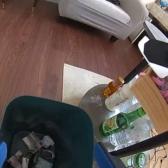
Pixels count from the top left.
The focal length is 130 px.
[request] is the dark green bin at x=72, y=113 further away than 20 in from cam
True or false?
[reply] false
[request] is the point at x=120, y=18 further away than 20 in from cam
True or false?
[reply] true
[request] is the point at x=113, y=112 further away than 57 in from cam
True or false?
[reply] false
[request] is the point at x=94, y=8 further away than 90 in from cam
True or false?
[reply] false
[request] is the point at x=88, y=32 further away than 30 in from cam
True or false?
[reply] true
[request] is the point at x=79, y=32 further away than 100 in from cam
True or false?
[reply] false
